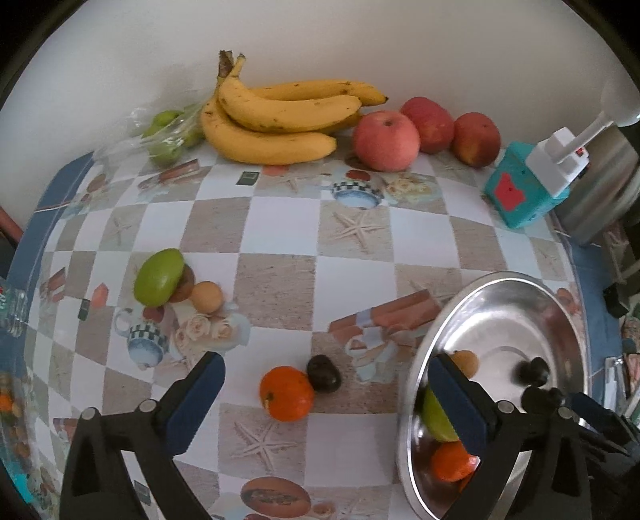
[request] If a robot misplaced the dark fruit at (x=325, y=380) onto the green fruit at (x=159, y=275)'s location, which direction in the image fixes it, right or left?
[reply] right
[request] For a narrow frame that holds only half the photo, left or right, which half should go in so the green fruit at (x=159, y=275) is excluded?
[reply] right
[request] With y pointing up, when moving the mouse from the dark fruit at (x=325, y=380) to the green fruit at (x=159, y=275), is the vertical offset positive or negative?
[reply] positive
